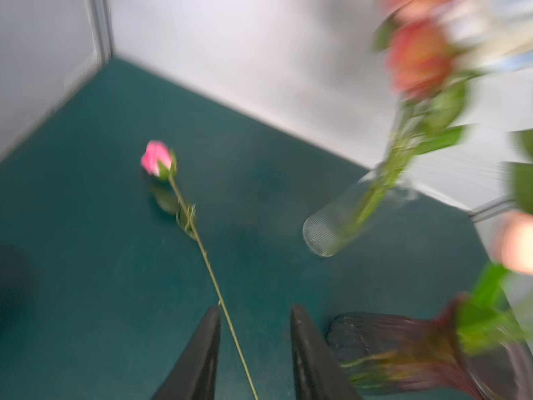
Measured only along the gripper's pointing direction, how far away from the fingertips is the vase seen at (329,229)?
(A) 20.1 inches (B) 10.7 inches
(B) 10.7 inches

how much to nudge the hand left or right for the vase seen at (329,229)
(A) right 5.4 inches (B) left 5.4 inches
(A) right 5.4 inches

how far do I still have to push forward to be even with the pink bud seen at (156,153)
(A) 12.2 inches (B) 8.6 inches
(A) 12.2 inches

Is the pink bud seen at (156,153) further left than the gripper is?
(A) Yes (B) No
(A) Yes

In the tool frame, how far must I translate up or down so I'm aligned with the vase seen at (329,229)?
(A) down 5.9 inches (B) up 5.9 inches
(A) down 5.9 inches

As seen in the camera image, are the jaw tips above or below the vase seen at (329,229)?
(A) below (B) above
(A) below

